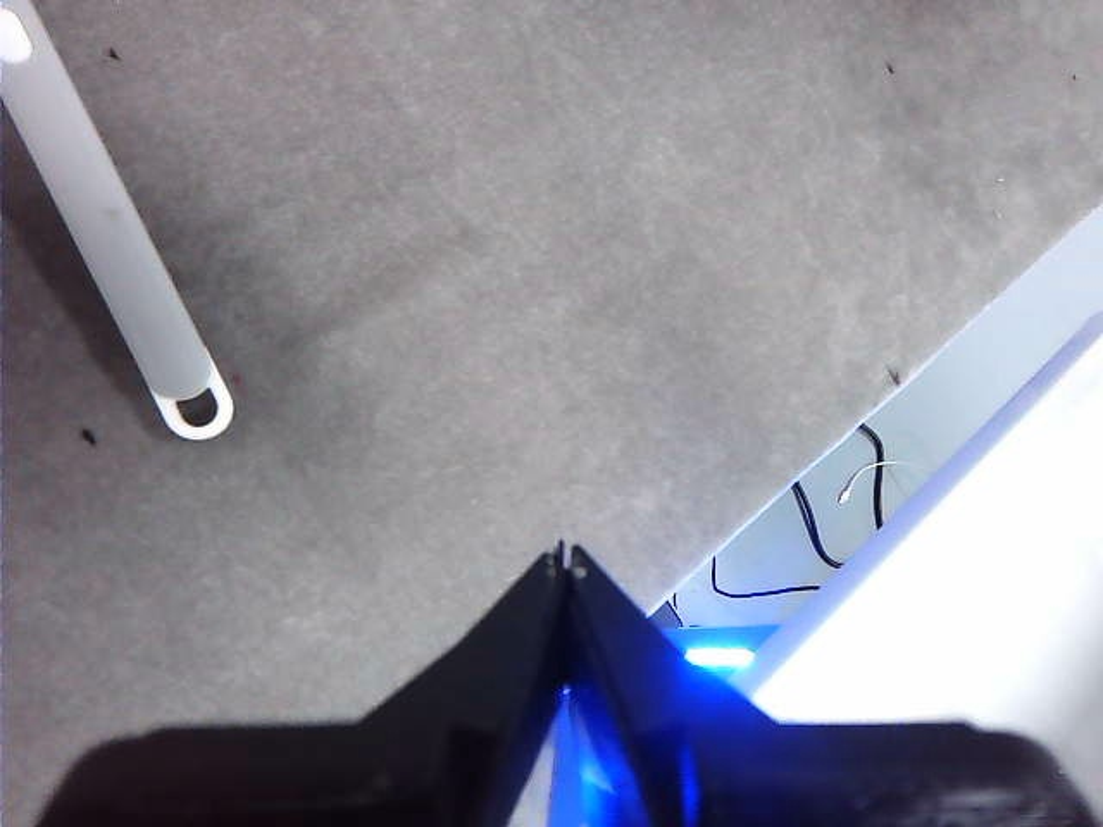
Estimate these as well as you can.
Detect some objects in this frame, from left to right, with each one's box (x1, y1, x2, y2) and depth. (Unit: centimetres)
1. white utensil handle: [0, 0, 233, 439]; 22.6 cm
2. white panel: [734, 317, 1103, 808]; 36.4 cm

